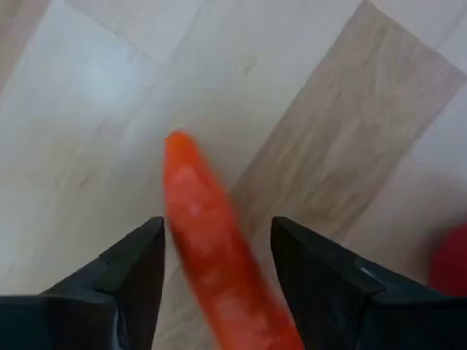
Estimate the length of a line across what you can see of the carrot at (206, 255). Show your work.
Physical size ≈ 2.2 cm
Opposite edges: (183, 267), (244, 237)
Size in the image = √((244 - 183)² + (267 - 237)²) = 68 px
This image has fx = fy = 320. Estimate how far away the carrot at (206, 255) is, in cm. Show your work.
Depth = focal length · physical size / size in the image = 320 · 2.2 / 68 = 10.4 cm
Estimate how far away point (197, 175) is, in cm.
10.0
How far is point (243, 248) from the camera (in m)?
0.101
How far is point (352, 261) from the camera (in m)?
0.072
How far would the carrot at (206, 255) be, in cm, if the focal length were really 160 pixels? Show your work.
Depth = focal length · physical size / size in the image = 160 · 2.2 / 68 = 5.2 cm
